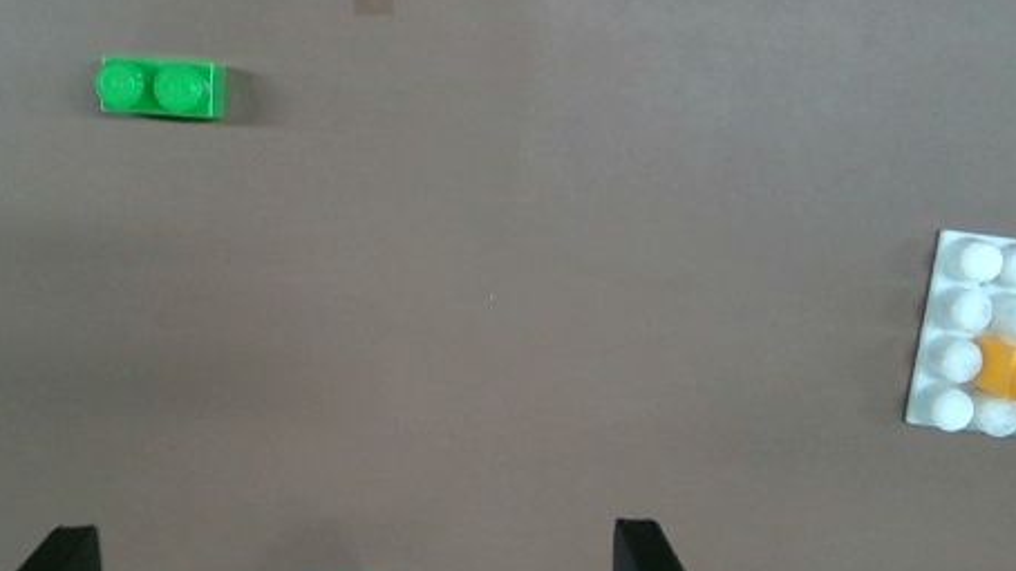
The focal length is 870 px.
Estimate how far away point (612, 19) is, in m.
0.53
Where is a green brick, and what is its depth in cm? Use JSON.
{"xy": [133, 83], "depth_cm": 47.3}
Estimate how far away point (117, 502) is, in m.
0.55
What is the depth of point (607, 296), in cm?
54.6
